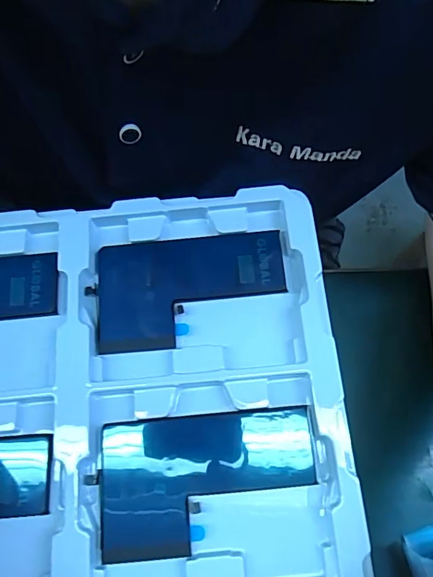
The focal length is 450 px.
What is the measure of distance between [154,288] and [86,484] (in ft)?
0.356

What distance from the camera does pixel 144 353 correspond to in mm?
250

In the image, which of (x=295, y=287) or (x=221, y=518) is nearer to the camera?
(x=221, y=518)

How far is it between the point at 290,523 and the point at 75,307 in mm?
161

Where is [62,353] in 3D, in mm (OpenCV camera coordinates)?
(-84, 36, 244)

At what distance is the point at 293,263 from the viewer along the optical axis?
0.268 metres

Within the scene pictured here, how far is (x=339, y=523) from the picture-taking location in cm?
21.6

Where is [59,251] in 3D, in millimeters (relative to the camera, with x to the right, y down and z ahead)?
(-92, -22, 263)

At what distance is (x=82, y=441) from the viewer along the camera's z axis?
0.229 metres

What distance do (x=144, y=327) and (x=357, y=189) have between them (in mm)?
159

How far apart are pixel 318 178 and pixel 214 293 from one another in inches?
3.73

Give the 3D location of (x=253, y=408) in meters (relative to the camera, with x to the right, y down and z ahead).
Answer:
(0.020, 0.063, 0.238)

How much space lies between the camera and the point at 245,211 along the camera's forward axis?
273 millimetres

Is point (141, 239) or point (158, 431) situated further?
point (141, 239)

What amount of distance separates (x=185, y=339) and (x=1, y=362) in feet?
0.348

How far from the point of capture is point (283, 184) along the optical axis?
0.270m

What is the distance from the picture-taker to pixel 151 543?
0.222 m

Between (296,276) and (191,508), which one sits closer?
(191,508)

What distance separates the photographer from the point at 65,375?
0.240 meters

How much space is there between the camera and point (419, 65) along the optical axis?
0.208 m
